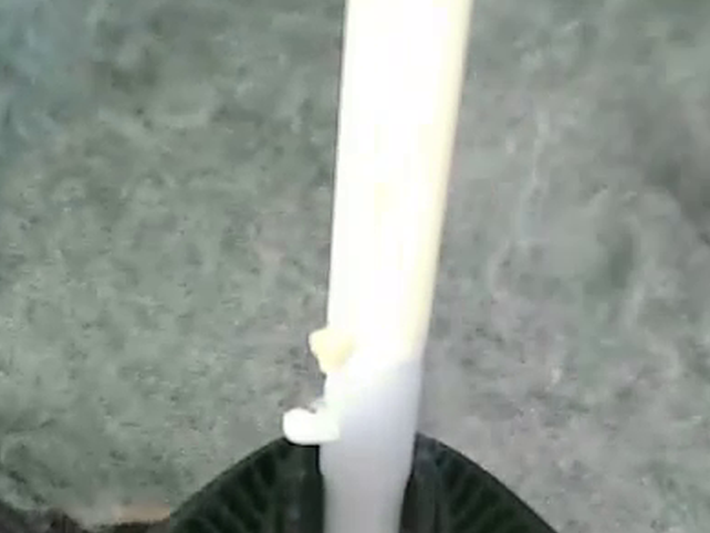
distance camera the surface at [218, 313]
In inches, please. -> 8
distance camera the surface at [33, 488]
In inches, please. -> 10
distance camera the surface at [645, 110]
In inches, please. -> 7
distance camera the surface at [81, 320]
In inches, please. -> 8
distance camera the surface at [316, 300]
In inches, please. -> 8
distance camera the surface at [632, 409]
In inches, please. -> 9
